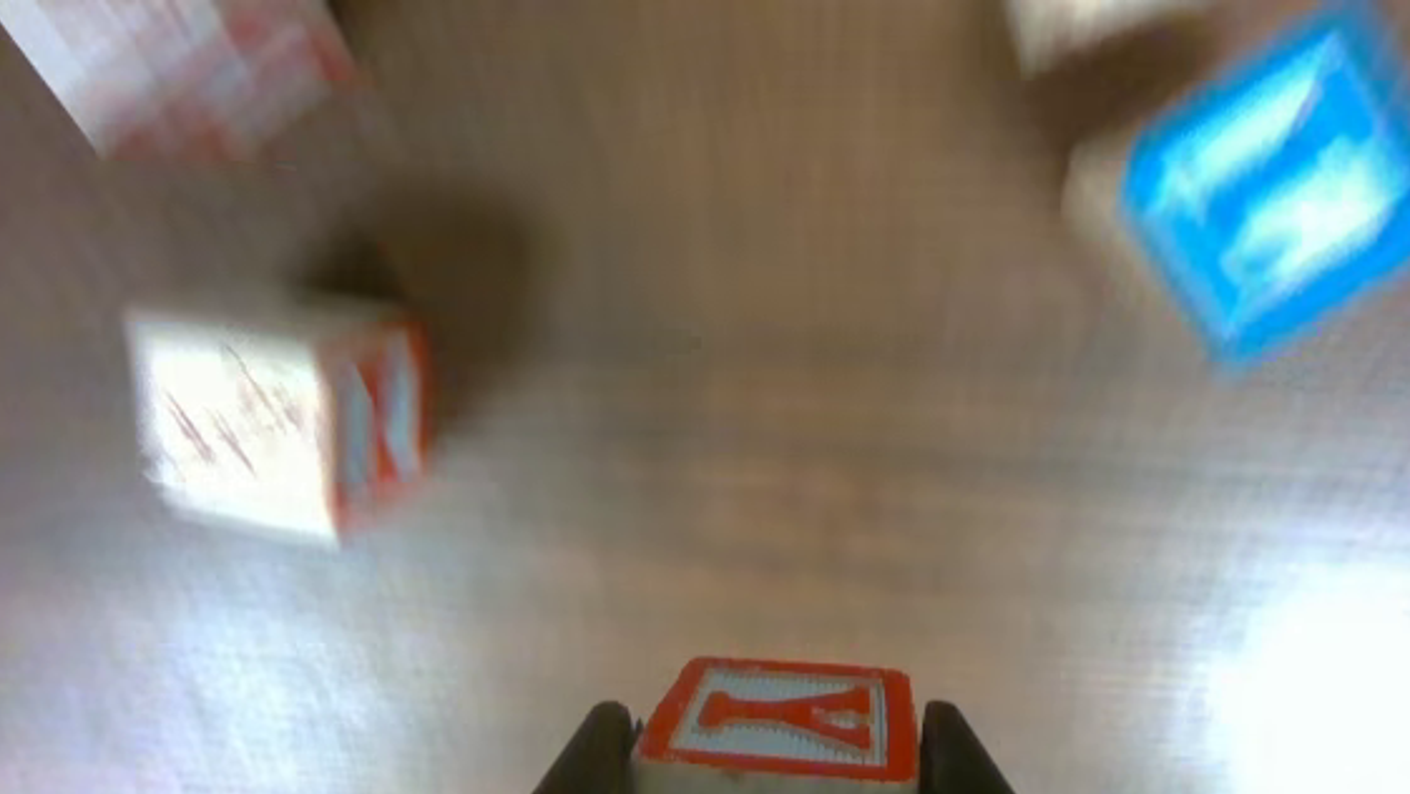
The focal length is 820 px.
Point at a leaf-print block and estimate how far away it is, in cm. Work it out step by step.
Position in the image: (775, 757)
Edge pixels: (637, 781), (916, 781)
Size in the image = 916 - 637 = 279 px
Actual size ≈ 2.7 cm
Distance = focal length × actual size / size in the image = 820 × 2.7 / 279 = 7.9 cm
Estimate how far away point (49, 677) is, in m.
0.185
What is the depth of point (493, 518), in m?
0.161
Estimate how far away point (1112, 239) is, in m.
0.135
